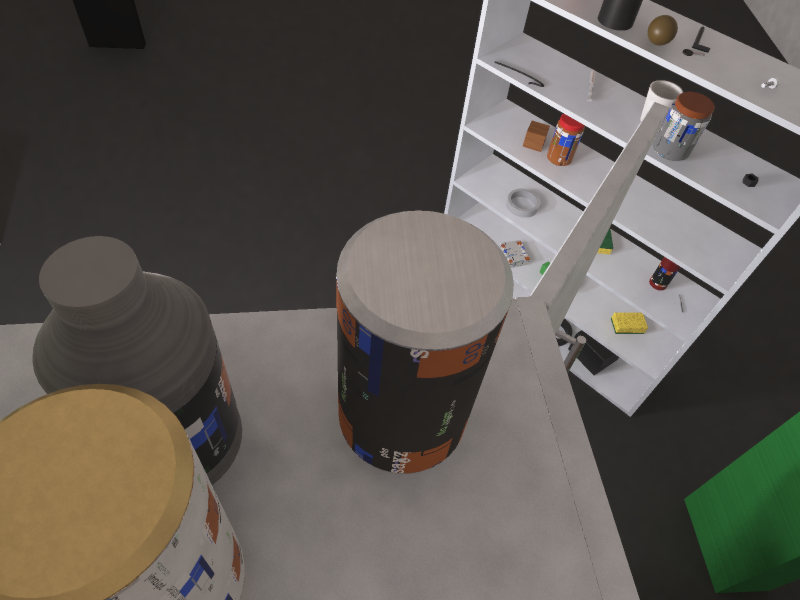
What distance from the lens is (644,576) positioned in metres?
1.570

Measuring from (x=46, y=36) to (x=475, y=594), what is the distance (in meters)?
3.319

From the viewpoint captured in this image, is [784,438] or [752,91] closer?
[752,91]

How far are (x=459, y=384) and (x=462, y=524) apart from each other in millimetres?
92

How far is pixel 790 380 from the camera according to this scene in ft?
6.455

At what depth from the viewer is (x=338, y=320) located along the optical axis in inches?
9.27

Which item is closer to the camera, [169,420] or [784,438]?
[169,420]

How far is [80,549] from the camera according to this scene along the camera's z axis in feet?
0.516

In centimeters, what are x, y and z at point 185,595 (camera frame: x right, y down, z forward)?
(-6.8, 9.4, 19.4)

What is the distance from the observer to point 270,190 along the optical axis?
231.3 cm

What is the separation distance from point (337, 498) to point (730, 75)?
3.961 feet

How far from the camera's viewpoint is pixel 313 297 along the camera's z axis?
202.6 centimetres

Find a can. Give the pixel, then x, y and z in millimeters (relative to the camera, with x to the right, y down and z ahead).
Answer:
(415, 334), at (5, 12, 206)

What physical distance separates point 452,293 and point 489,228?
1801 mm

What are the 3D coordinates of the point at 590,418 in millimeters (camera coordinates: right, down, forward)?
(573, 356, 1832)

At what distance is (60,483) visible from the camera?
0.167 meters

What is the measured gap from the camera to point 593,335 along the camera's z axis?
69.18 inches

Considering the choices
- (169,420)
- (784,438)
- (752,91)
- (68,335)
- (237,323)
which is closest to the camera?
(169,420)
